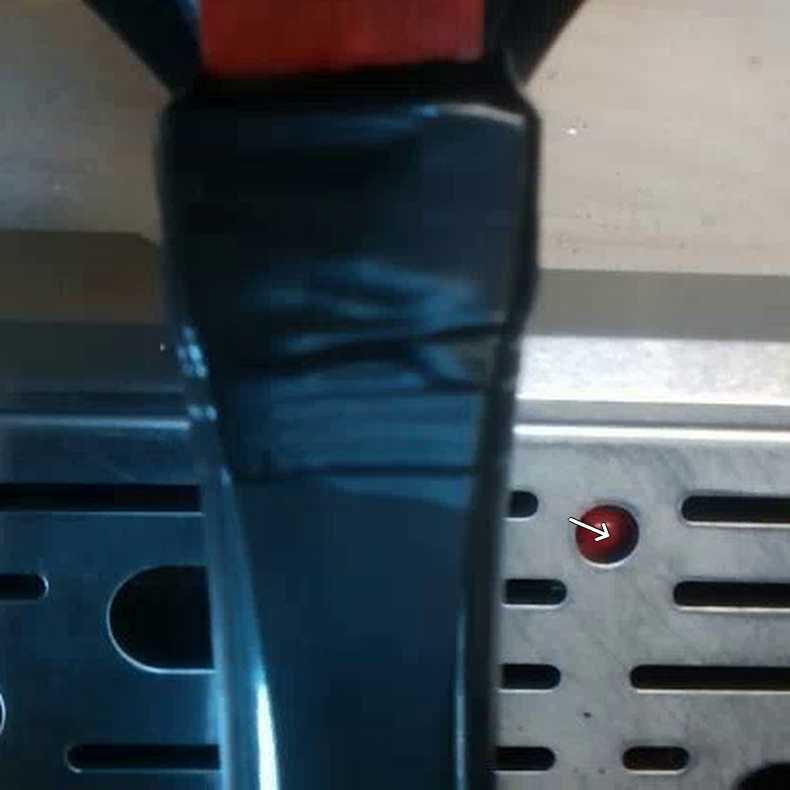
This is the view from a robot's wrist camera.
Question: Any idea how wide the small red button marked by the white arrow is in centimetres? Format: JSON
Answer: {"result_cm": 1.0}

